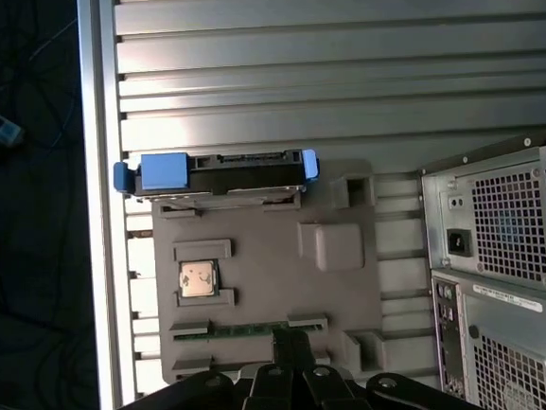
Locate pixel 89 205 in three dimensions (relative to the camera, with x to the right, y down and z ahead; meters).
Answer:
(-0.183, 0.000, 0.366)

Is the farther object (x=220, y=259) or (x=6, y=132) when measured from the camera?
(x=6, y=132)

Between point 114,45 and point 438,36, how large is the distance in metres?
0.334

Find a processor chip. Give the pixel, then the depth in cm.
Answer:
(196,279), 35.2 cm

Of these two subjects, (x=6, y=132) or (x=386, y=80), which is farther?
(x=6, y=132)

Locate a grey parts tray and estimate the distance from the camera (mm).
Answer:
(271, 258), 366 mm

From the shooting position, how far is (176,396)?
97 millimetres

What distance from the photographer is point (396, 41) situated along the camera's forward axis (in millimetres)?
390

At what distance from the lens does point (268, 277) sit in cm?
36.6

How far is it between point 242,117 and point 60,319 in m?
1.082

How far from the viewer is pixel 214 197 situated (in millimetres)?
241

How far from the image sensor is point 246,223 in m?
0.366

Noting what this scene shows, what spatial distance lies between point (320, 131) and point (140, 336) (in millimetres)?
272

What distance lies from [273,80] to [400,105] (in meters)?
0.134

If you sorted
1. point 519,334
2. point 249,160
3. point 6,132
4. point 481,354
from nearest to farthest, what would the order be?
point 249,160 → point 519,334 → point 481,354 → point 6,132

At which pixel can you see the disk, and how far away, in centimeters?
(219, 166), 21.9 centimeters

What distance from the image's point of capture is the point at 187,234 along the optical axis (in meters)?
0.362

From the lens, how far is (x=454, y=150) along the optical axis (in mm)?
389

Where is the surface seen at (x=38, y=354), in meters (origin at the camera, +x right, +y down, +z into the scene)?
(-0.732, 0.466, 1.131)

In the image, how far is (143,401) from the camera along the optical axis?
0.310 feet
